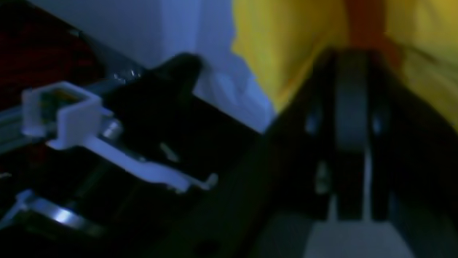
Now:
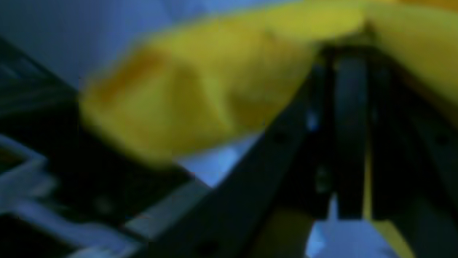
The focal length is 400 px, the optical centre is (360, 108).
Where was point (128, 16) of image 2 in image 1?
out of view
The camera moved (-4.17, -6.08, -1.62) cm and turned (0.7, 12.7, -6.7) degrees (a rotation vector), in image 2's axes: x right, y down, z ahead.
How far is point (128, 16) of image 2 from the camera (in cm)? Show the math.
Same point in image 1: out of view, so can't triangulate
Estimated depth ≈ 32.4 cm
